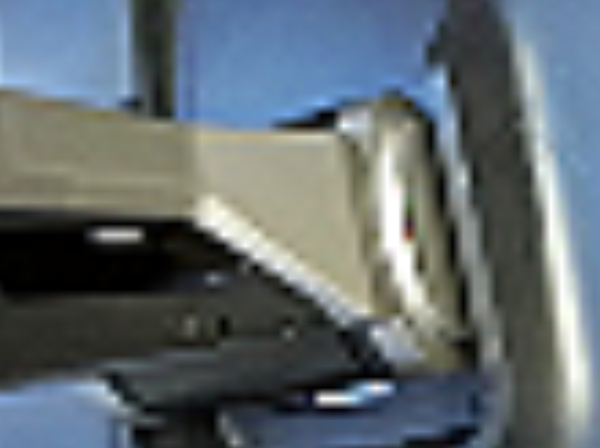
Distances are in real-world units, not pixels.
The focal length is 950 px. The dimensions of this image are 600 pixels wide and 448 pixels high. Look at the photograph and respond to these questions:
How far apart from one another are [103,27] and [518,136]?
10.89 inches

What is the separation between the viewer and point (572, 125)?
0.430m

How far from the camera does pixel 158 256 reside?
0.345 metres

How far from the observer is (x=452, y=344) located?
0.415 meters

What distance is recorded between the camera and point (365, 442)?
49.9 cm

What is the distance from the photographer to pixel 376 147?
395 mm

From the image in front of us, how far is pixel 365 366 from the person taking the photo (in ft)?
1.376

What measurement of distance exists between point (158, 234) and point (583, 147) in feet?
0.665

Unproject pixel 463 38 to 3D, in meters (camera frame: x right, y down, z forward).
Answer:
(0.078, -0.088, 0.451)

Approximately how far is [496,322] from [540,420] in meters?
0.049

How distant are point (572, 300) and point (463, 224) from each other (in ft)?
0.198

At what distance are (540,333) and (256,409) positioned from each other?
0.175m

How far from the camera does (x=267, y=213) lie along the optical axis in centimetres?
33.9

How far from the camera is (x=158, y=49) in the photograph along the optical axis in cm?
59.4

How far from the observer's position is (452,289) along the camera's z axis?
413 mm

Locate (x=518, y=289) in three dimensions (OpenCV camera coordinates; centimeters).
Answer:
(9.9, 2.9, 42.0)

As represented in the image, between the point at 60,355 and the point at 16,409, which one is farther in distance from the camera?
the point at 16,409

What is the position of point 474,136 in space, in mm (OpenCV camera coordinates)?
(81, -40, 435)

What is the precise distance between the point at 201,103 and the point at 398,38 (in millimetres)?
129

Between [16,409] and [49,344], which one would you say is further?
[16,409]
